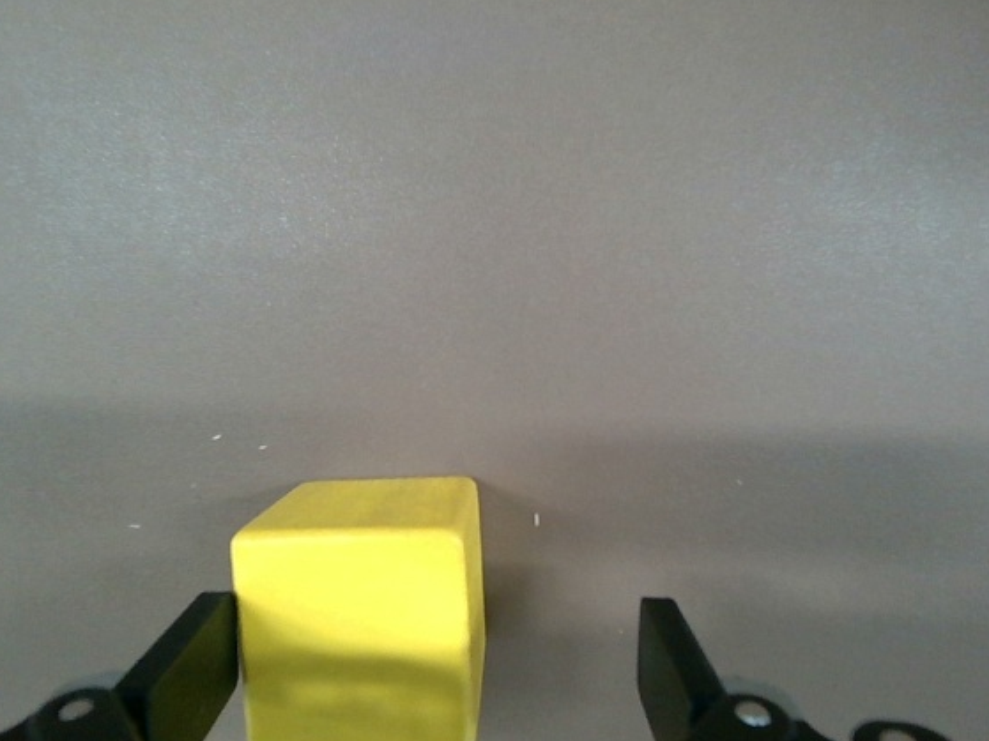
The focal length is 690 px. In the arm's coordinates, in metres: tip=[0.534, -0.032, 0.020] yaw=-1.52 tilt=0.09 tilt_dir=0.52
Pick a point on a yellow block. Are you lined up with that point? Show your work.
Yellow block: pixel (356, 573)
Where the gripper would land: (444, 614)
Gap right in the image ≈ -0.015 m
Gap up in the image ≈ 0.019 m
Image right, in the arm's axes = (cos(yaw), sin(yaw)) = (cos(-1.52), sin(-1.52)) = (0.051, -0.999)
Image up, in the arm's axes = (-sin(yaw), cos(yaw)) = (0.999, 0.051)
Move = gap right × image right + gap up × image up = -0.015 × (0.051, -0.999) + 0.019 × (0.999, 0.051) = (0.018, 0.016) m
Goal = tip + move = (0.534, -0.032) + (0.018, 0.016) = (0.552, -0.016) m
Length of the move = √(0.018² + 0.016²) = 0.024 m
Lined up (within 0.02 m)? 0.024 ≥ 0.02, so no
